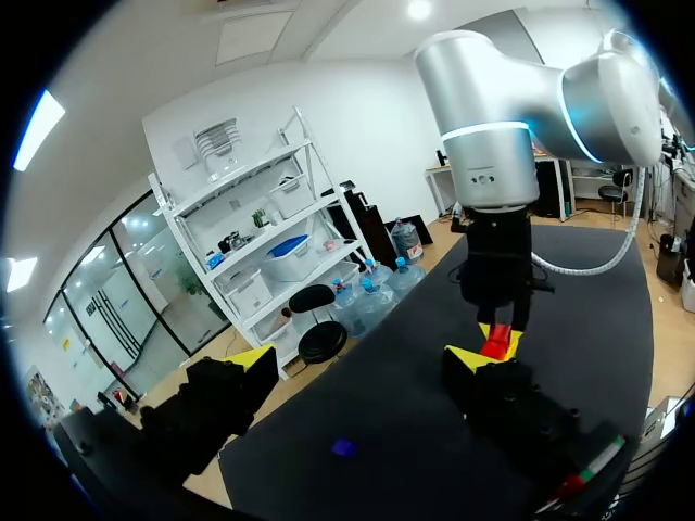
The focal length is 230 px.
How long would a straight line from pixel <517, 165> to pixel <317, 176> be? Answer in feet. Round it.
7 ft.
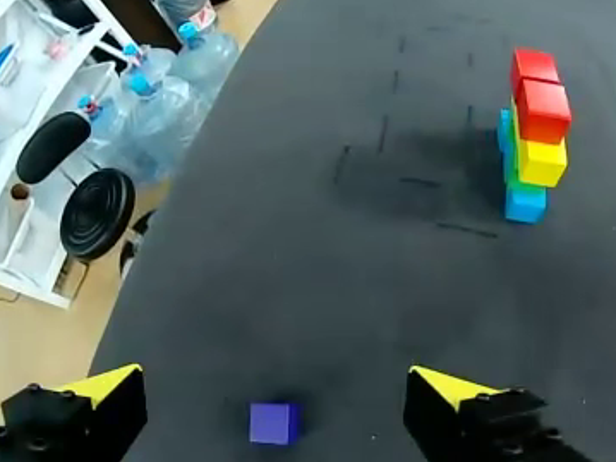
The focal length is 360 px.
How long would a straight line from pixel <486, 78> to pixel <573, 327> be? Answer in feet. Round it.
1 ft.
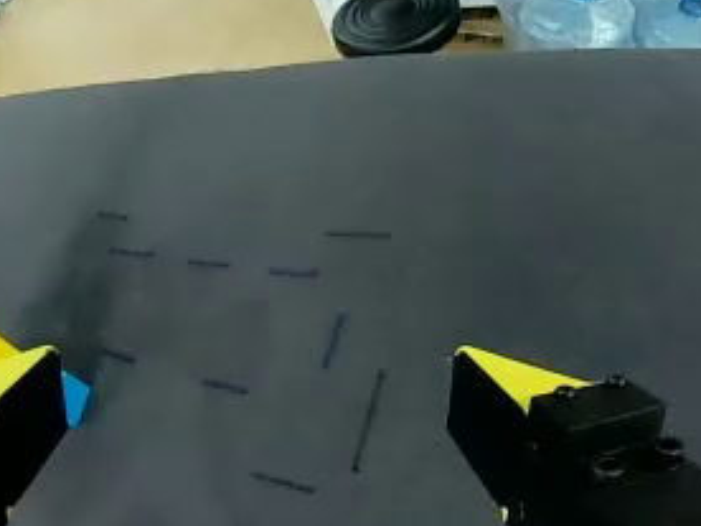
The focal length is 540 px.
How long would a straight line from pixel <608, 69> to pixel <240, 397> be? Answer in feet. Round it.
1 ft.
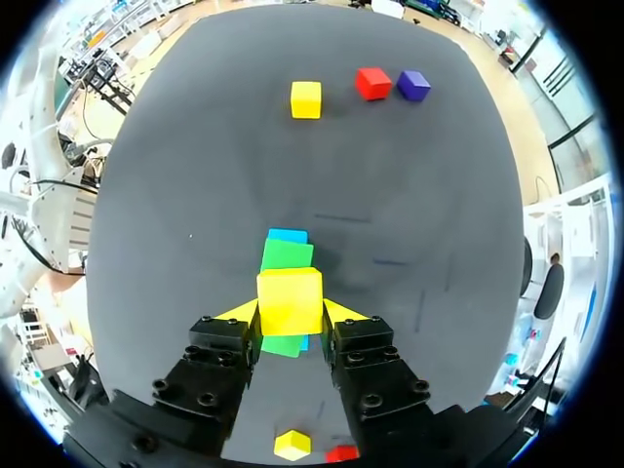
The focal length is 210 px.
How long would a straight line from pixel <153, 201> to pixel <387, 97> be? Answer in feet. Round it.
1 ft.
